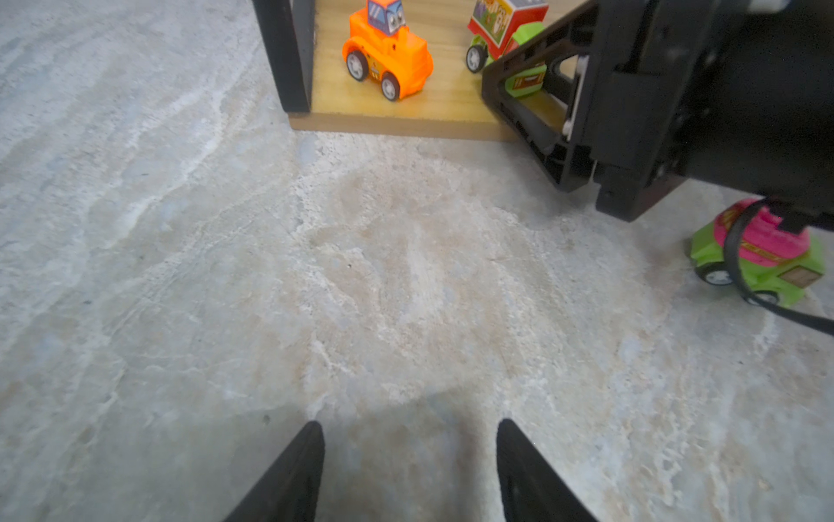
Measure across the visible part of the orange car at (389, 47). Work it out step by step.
True size ≈ 3.8 cm
Edge pixels: (349, 72), (412, 33)
Apparent size = √((412 − 349)² + (72 − 33)²) = 74 px
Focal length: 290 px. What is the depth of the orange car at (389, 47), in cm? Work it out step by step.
Distance = focal length × true size ÷ apparent size = 290 × 3.8 ÷ 74 = 14.9 cm
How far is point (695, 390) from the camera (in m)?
0.13
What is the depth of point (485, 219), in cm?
15.1
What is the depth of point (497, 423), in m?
0.11
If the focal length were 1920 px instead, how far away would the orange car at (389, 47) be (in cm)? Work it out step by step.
Distance = focal length × true size ÷ apparent size = 1920 × 3.8 ÷ 74 = 98.6 cm
